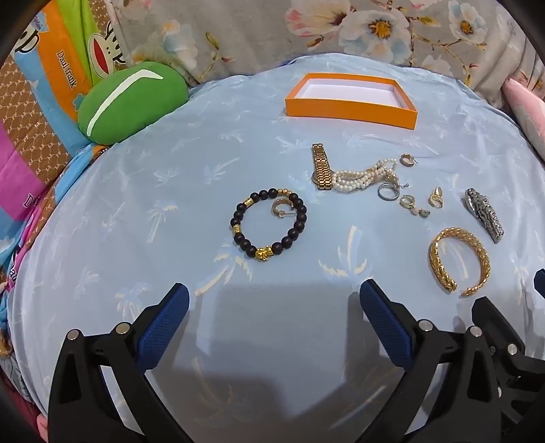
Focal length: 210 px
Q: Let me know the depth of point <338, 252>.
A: Around 5.4 in.
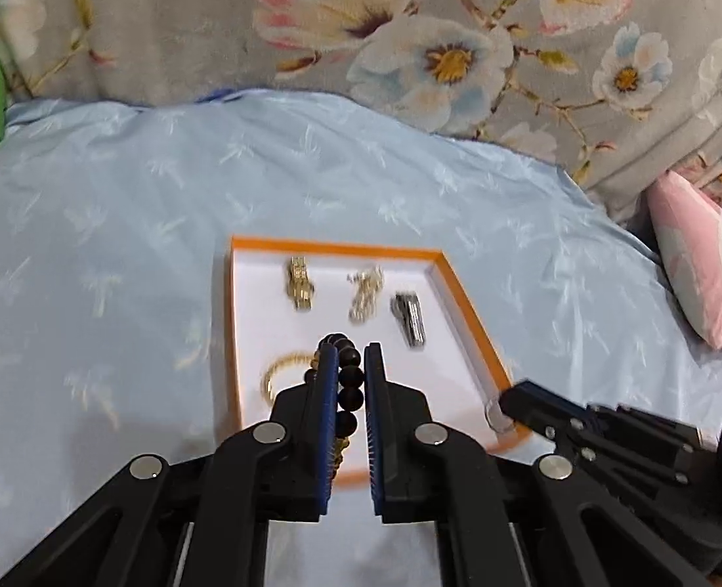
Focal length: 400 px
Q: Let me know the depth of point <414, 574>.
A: Around 8.2 in.
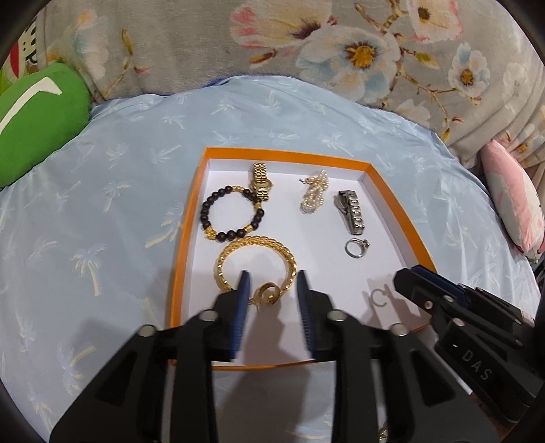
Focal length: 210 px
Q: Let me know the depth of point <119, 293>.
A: Around 4.8 in.
